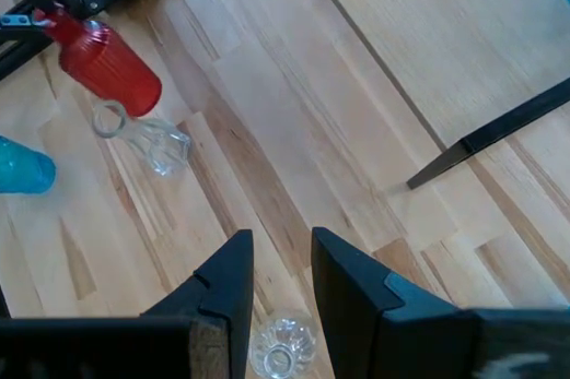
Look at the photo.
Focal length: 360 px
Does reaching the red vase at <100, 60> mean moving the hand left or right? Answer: Easy: left.
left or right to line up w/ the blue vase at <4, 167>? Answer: My answer: left.
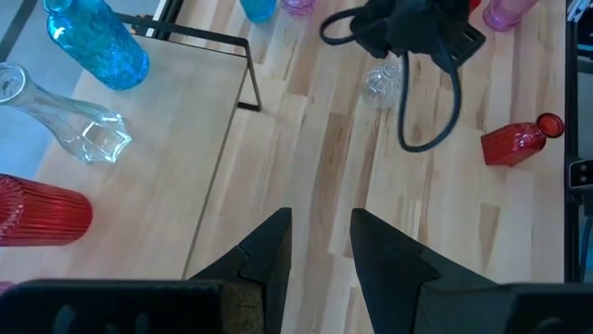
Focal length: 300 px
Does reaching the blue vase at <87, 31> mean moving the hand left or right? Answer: Easy: left.
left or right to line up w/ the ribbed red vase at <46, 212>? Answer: My answer: left.
